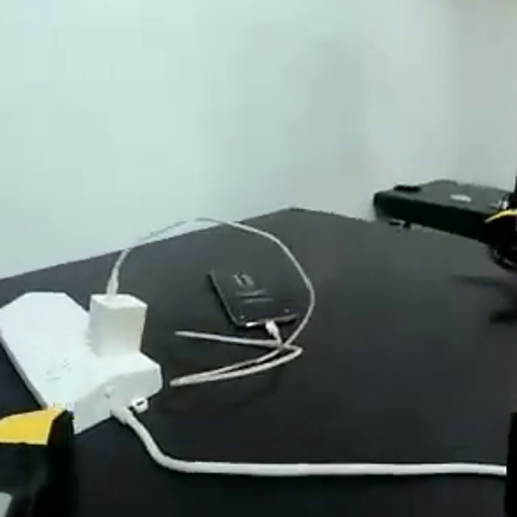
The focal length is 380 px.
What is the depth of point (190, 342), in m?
0.372
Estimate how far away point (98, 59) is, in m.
0.516
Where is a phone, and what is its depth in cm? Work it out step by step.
Location: (250, 298)
Endpoints: (220, 299), (291, 299)
Size in the image = 291 - 220 = 71 px
Real size ≈ 9.2 cm
Depth = focal length * real size / size in the image = 380 * 9.2 / 71 = 49.2 cm
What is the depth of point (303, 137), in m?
1.002
